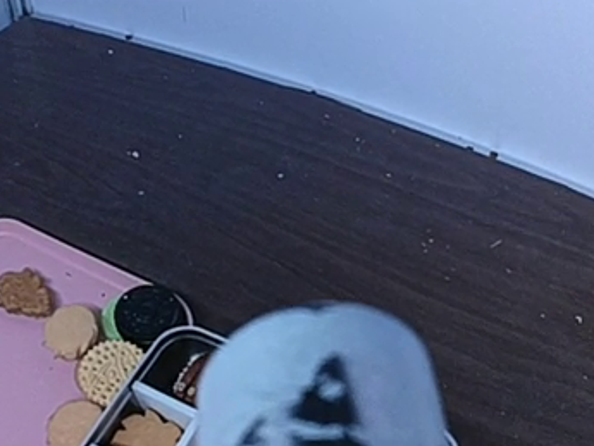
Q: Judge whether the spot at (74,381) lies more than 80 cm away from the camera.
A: no
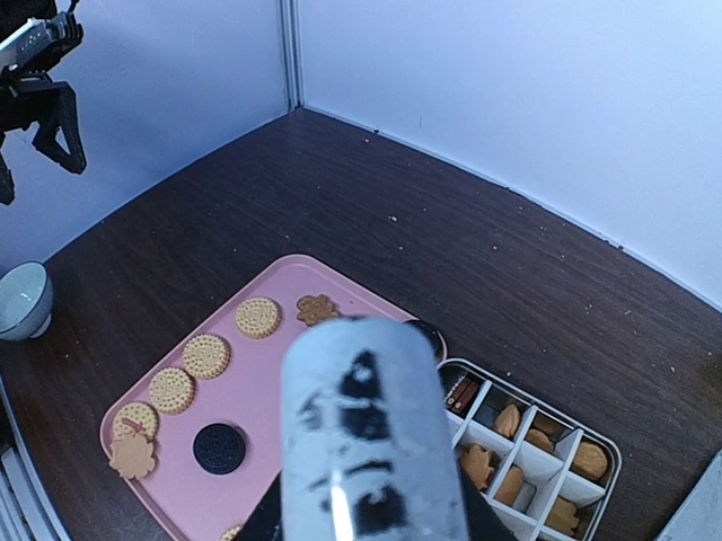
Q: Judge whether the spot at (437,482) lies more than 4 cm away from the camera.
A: yes
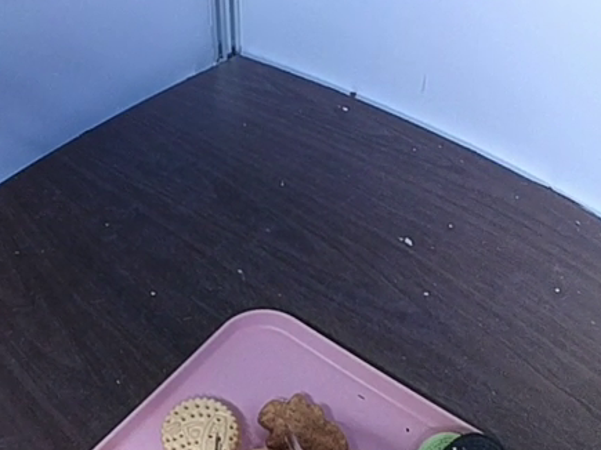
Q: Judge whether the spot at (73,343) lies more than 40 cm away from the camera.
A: no
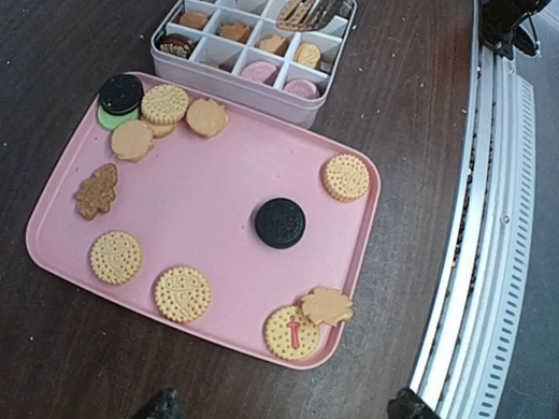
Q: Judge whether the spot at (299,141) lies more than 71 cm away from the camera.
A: no
